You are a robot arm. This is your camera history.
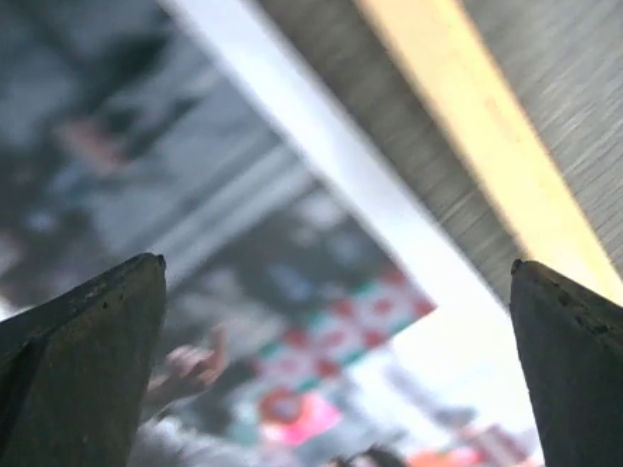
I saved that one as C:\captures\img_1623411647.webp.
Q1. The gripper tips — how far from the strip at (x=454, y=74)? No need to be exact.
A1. 68mm

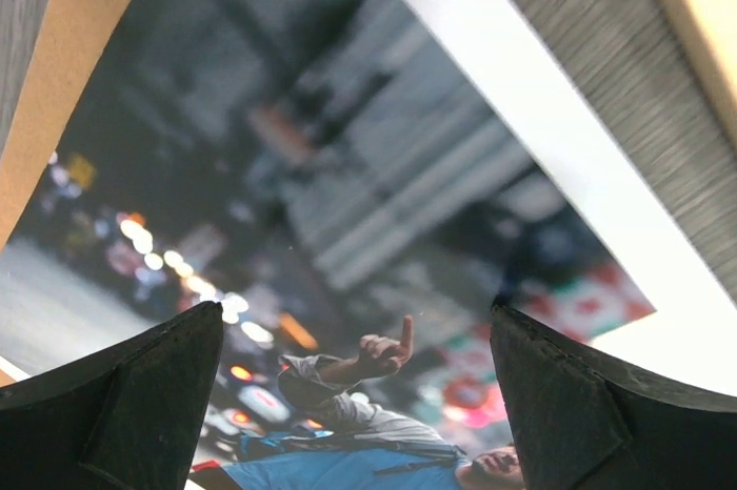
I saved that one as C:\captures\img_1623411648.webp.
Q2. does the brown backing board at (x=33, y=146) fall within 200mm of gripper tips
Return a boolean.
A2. true

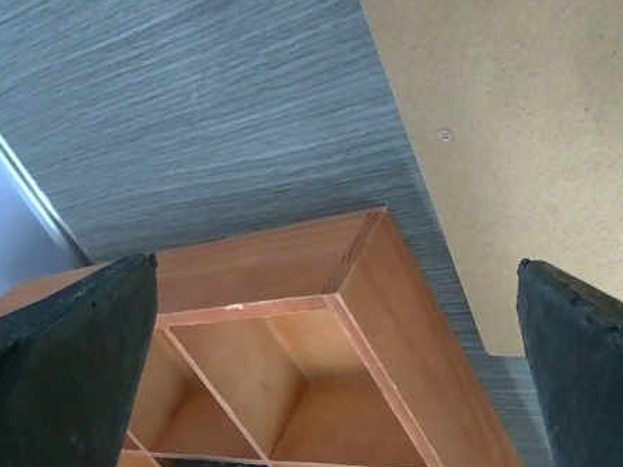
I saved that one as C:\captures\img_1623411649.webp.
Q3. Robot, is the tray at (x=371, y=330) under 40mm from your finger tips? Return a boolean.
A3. false

